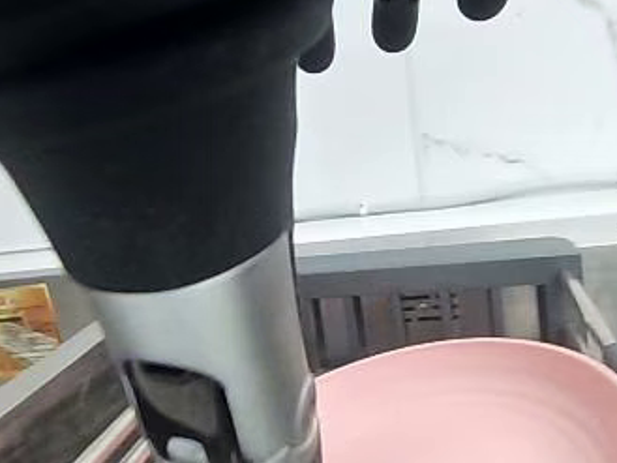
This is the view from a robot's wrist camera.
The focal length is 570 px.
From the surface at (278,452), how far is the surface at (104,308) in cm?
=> 2.7cm
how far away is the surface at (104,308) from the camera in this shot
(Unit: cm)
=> 5.2cm
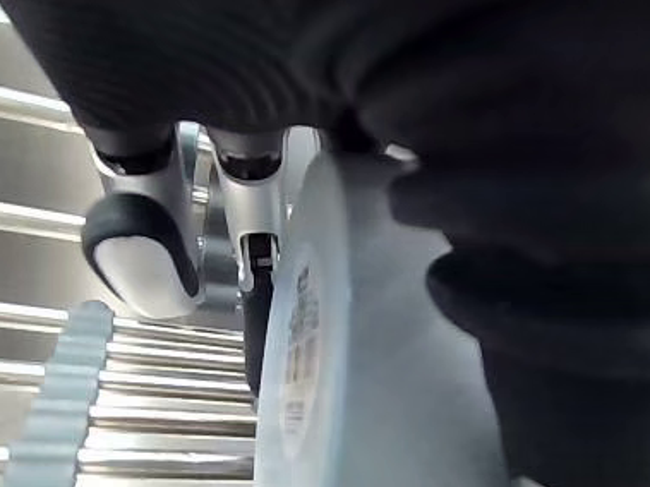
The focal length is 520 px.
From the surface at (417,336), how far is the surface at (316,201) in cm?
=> 3.3cm
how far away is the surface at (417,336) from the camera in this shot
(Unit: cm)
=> 7.2cm
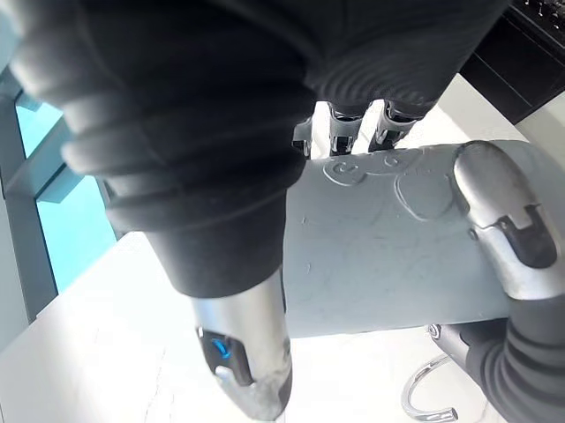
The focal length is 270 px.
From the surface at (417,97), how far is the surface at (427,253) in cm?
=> 4.9cm
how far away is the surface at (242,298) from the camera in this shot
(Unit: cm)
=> 6.5cm
